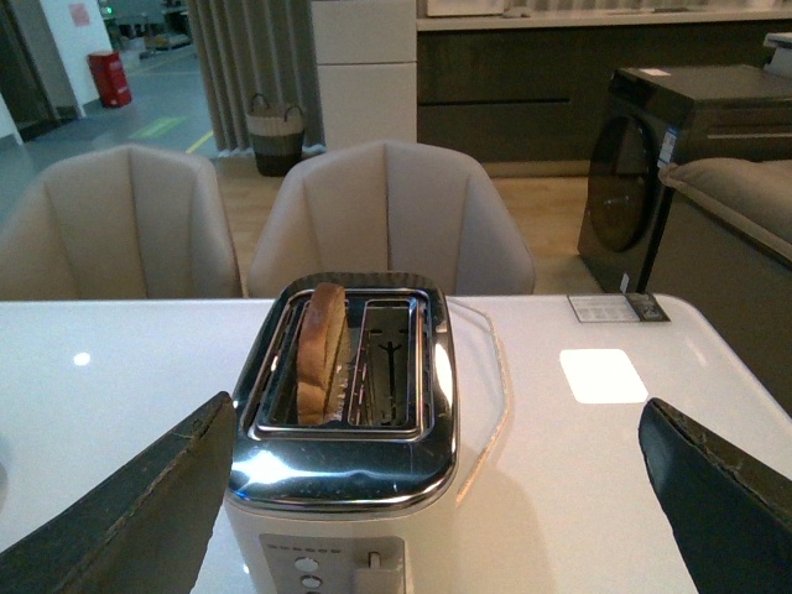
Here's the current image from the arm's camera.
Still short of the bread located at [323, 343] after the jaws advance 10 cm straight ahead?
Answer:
Yes.
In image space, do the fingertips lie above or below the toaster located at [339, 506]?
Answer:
Above.
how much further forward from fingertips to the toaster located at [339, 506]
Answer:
10.3 cm.
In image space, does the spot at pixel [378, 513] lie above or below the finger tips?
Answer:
Below.
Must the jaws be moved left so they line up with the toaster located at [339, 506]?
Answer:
Yes.
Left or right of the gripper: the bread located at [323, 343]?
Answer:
Left.
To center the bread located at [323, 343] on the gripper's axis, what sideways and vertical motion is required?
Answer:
Left: 5.8 cm, down: 12.2 cm.
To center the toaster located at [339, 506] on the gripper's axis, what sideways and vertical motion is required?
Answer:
Left: 4.0 cm, down: 16.4 cm.
